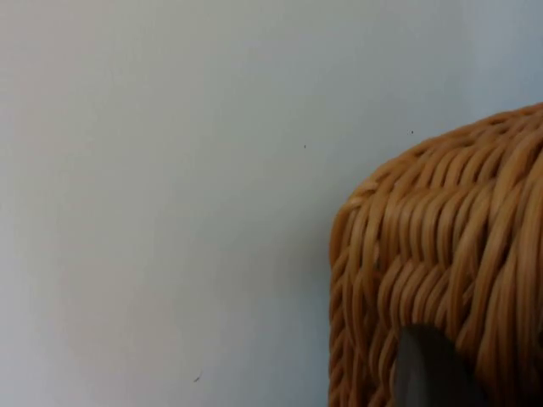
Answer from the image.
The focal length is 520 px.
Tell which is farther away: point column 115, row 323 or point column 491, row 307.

Point column 115, row 323.

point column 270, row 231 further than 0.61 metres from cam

No.

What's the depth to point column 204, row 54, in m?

~0.22 metres.

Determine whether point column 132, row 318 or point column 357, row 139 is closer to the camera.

Point column 132, row 318.

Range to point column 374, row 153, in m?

~0.31 metres.

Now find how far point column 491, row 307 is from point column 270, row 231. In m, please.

~0.18 metres.

